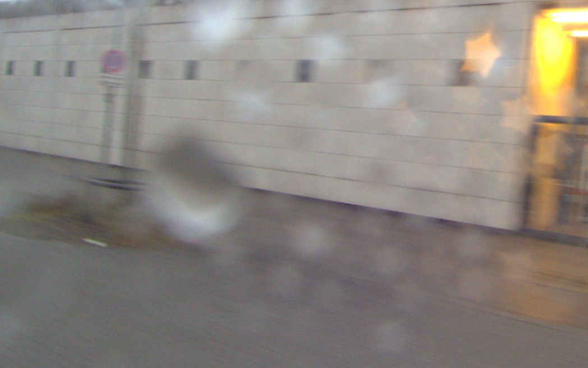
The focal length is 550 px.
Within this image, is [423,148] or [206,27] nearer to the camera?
[423,148]

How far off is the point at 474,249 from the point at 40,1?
23.5 meters

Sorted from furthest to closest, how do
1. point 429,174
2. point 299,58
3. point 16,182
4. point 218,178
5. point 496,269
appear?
point 218,178
point 299,58
point 16,182
point 429,174
point 496,269

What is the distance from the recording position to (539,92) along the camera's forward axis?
1188cm

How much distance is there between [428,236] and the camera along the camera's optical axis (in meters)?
10.2

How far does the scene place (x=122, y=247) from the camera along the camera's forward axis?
7.49m

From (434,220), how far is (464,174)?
1278mm

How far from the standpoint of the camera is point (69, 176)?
52.8 feet

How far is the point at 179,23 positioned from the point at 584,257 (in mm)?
14747

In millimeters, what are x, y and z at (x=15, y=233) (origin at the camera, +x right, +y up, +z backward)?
(-3491, -603, -7865)

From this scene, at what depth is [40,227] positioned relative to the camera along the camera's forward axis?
828cm

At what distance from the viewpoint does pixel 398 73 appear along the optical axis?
13.4 meters

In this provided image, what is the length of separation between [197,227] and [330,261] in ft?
6.93

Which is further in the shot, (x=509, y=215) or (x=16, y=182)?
(x=16, y=182)

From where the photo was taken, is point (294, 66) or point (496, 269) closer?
point (496, 269)

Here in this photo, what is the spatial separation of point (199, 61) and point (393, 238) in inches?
433

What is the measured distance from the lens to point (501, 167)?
11.6 metres

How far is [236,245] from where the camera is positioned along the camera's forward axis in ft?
26.1

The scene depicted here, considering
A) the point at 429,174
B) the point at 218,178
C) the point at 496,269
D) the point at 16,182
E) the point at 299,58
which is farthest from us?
the point at 218,178

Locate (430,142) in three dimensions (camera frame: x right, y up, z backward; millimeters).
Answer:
(3231, 943, -12786)

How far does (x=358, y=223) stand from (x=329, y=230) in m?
1.45

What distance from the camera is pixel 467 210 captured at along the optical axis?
12116 mm

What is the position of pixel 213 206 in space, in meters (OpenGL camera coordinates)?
(-1.64, -0.46, -12.30)
